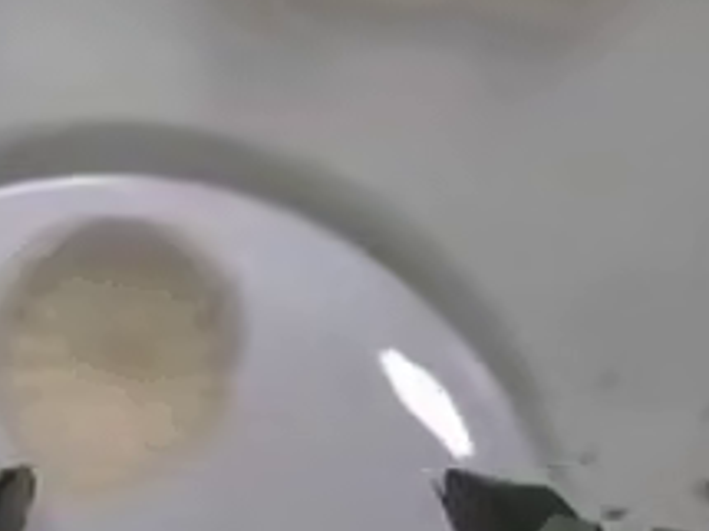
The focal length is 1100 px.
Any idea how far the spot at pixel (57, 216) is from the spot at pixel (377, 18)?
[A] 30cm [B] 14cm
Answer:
[B]
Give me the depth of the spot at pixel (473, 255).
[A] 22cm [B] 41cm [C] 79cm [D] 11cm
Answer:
[B]
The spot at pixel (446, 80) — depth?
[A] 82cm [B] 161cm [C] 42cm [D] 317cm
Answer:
[C]
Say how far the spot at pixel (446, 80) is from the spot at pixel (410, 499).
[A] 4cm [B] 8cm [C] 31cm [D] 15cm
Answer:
[D]
